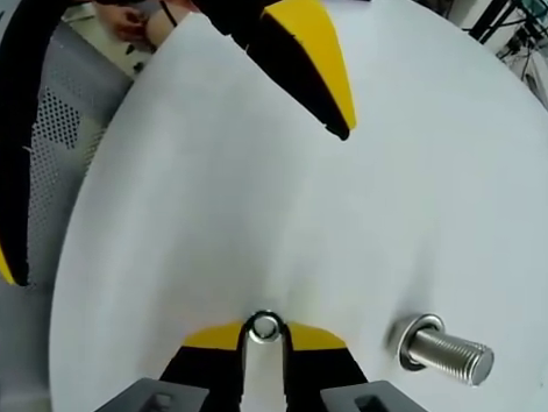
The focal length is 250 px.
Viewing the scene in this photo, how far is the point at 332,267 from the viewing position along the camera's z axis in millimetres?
131

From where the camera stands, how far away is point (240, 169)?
140 millimetres

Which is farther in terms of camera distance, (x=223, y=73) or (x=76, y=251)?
(x=223, y=73)

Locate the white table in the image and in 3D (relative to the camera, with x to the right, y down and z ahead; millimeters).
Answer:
(223,200), at (-28, -3, 135)

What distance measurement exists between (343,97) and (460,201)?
143 millimetres

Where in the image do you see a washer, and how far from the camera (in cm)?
(265,327), 12.0 cm

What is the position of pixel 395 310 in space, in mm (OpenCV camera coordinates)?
(74, 61, 127)

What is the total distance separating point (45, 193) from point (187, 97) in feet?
0.464

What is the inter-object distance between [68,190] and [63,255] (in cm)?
5.5

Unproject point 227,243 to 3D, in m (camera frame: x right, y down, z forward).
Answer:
(-0.025, 0.020, 0.130)

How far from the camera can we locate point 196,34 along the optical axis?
0.168 metres

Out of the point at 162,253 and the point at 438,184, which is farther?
the point at 438,184

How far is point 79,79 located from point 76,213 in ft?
0.320

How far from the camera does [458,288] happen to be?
0.433 ft

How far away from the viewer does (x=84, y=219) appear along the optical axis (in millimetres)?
127

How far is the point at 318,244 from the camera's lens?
0.436 ft

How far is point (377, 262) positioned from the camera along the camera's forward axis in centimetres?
13.3

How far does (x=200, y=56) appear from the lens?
0.161 metres

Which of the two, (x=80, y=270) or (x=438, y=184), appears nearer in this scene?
(x=80, y=270)
